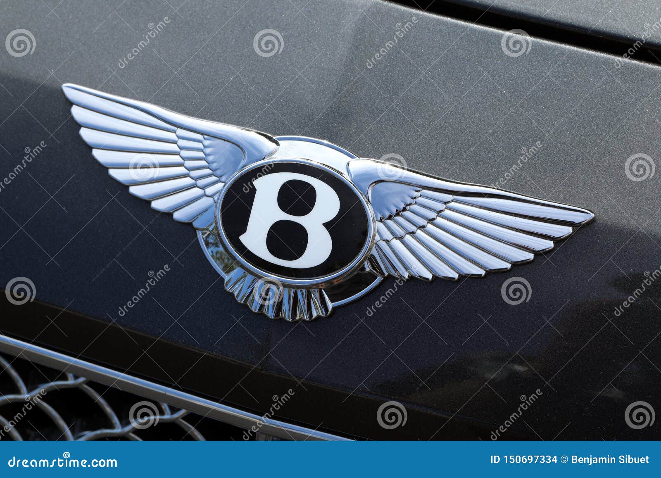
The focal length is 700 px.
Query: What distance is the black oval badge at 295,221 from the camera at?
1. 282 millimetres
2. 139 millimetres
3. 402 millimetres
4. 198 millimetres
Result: 1
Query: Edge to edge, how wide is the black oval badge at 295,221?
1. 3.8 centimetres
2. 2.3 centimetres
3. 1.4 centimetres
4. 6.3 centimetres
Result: 4
